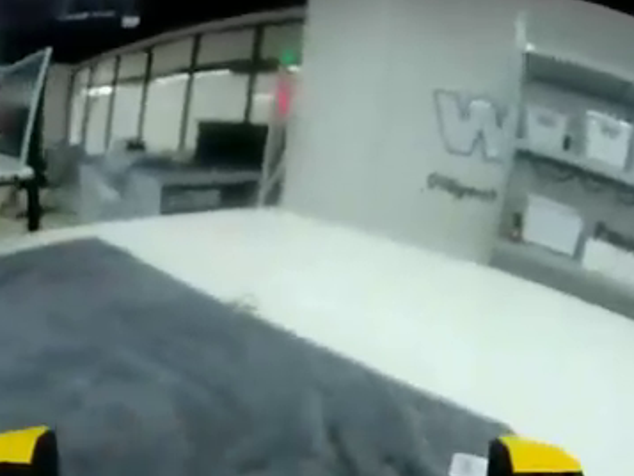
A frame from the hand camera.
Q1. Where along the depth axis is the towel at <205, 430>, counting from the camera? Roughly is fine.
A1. 23 cm.

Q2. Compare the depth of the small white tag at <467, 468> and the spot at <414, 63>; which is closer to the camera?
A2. The small white tag at <467, 468>.

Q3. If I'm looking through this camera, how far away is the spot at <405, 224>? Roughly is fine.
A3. 273 cm.

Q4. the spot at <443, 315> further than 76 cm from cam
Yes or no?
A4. No.

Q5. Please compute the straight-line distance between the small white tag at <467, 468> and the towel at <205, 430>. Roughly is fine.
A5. 20 cm.

